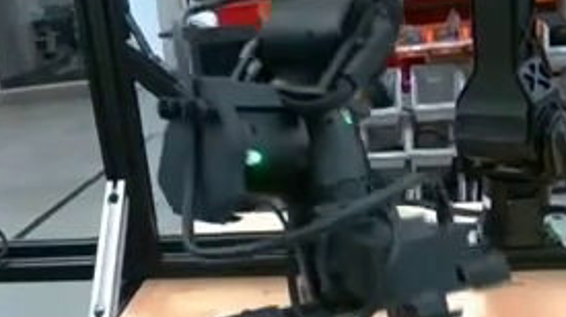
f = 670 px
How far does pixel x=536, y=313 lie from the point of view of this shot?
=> 1.8 ft
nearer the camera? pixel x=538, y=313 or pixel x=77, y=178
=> pixel x=538, y=313
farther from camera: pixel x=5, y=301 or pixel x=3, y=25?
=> pixel x=3, y=25
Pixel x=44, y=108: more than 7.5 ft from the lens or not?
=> yes
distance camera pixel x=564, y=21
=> 7.3 ft
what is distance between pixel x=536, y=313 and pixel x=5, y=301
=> 8.0 ft
